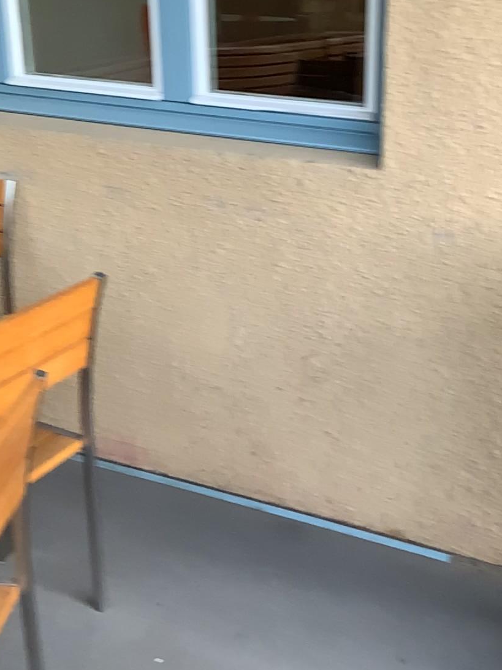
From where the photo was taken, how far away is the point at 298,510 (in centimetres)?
272

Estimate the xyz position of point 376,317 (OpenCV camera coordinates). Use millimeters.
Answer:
(310, -43, 2389)

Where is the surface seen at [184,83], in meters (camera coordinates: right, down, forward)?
(-0.18, -0.67, 2.55)

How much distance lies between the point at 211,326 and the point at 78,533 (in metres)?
0.65

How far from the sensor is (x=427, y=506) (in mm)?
2530

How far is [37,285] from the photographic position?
2.88 meters

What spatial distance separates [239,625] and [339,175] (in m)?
1.07

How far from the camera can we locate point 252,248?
2482mm

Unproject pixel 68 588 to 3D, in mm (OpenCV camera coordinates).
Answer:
(-437, 608, 2445)

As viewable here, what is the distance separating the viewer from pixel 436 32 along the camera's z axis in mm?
2046

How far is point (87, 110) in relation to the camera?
2.63 meters

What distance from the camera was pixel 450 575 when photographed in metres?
2.45

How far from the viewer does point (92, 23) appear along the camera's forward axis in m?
4.38

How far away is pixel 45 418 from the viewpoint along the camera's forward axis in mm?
2829

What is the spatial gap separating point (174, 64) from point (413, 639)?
154cm
